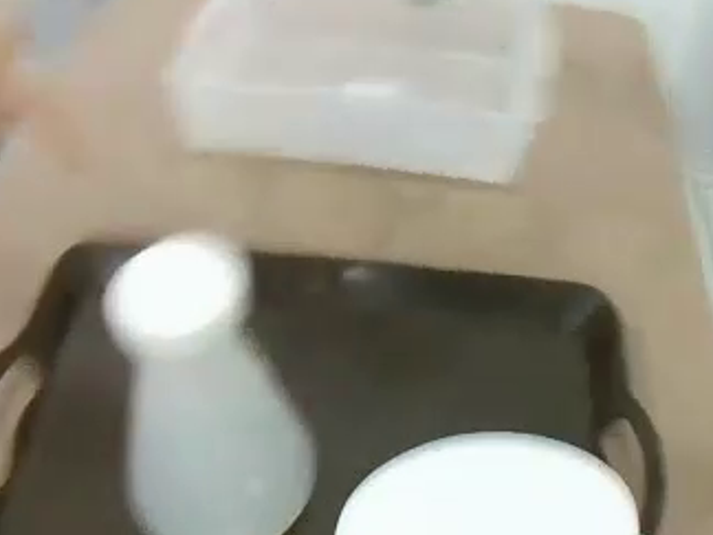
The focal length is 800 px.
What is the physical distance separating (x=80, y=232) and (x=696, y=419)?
0.46 metres

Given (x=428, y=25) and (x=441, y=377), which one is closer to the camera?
(x=441, y=377)

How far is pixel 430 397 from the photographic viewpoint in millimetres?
490

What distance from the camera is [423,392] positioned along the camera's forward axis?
0.49 metres

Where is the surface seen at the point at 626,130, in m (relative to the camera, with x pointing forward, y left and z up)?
(0.691, -0.241, 0.128)

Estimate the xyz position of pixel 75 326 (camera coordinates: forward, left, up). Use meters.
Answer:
(0.524, 0.193, -0.036)

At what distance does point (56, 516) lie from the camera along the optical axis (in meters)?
0.43

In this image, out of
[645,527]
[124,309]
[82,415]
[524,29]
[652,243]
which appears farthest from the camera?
[524,29]

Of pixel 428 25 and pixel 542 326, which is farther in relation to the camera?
pixel 428 25

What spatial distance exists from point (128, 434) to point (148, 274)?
0.600 feet

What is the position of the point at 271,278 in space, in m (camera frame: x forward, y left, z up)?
(0.543, 0.058, -0.007)

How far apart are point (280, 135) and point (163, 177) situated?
0.323 feet

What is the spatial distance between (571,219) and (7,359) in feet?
1.38

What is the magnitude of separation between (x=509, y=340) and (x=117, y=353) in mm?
260

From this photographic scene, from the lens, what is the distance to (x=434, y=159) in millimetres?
635

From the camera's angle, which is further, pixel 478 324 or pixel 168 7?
pixel 168 7

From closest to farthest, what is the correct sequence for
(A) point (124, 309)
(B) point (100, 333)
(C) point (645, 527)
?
1. (A) point (124, 309)
2. (C) point (645, 527)
3. (B) point (100, 333)

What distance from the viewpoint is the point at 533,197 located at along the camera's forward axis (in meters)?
0.62

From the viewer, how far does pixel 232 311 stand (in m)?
0.32

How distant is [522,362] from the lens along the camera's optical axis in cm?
51.0

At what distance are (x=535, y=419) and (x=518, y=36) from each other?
387 millimetres

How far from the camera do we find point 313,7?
29.94 inches

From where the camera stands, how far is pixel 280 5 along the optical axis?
0.76 m
